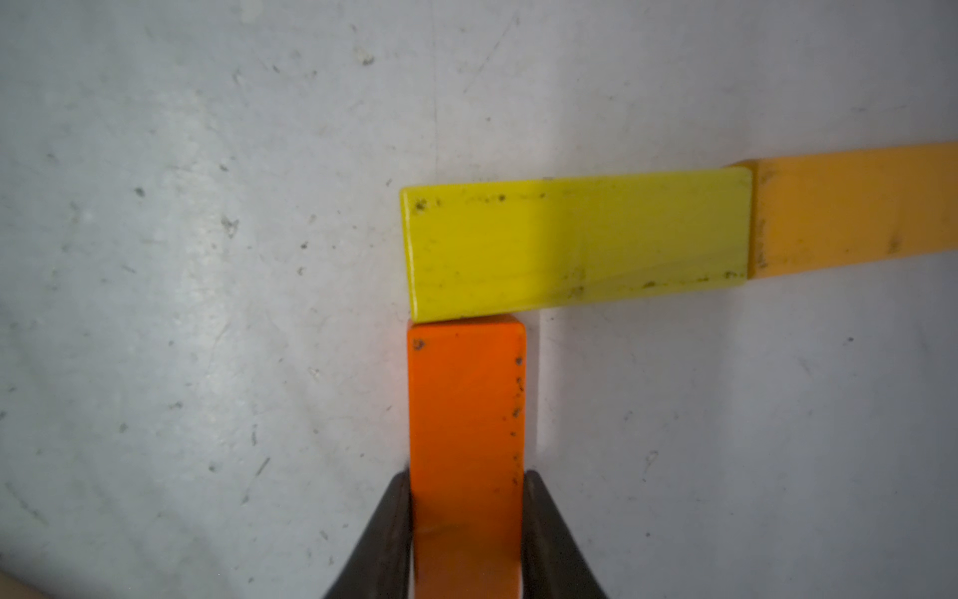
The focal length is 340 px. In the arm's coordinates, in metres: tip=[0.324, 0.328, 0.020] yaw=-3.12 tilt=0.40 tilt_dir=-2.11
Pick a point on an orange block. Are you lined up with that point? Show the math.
Orange block: pixel (467, 415)
Going straight down, the gripper lands at: (468, 491)
Offset right in the image ≈ -0.002 m
Offset up in the image ≈ 0.027 m
Image right, in the arm's axes = (cos(yaw), sin(yaw)) = (cos(-3.12), sin(-3.12)) = (-1.000, -0.022)
Image up, in the arm's axes = (-sin(yaw), cos(yaw)) = (0.022, -1.000)
Move = offset right × image right + offset up × image up = -0.002 × (-1.000, -0.022) + 0.027 × (0.022, -1.000) = (0.003, -0.027) m
New position = tip + move = (0.324, 0.328) + (0.003, -0.027) = (0.327, 0.301) m
Length of the move = √(0.003² + (-0.027)²) = 0.027 m
Lined up (within 0.02 m)? 0.027 ≥ 0.02, so no
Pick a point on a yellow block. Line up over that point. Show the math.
Yellow block: pixel (575, 248)
Going straight down, the gripper lands at: (468, 491)
Offset right in the image ≈ 0.023 m
Offset up in the image ≈ 0.064 m
Image right, in the arm's axes = (cos(yaw), sin(yaw)) = (cos(-3.12), sin(-3.12)) = (-1.000, -0.022)
Image up, in the arm's axes = (-sin(yaw), cos(yaw)) = (0.022, -1.000)
Move = offset right × image right + offset up × image up = 0.023 × (-1.000, -0.022) + 0.064 × (0.022, -1.000) = (-0.022, -0.065) m
New position = tip + move = (0.324, 0.328) + (-0.022, -0.065) = (0.302, 0.263) m
Length of the move = √((-0.022)² + (-0.065)²) = 0.069 m
Lined up already (within 0.02 m)? 0.069 ≥ 0.02, so no
